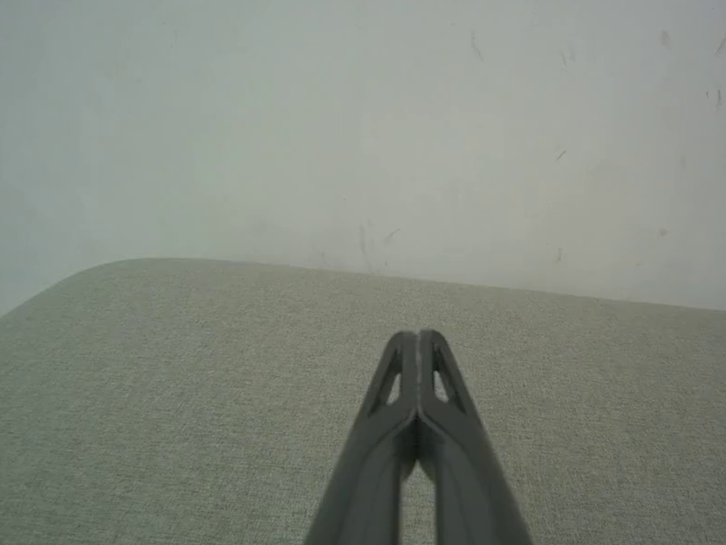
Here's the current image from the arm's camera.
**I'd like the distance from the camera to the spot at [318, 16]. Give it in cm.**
50.8 cm

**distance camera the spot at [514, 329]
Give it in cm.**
36.9 cm

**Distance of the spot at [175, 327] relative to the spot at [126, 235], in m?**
0.367 m

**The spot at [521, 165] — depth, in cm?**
53.3 cm

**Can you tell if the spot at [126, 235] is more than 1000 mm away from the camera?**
nope

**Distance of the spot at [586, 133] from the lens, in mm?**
500 mm

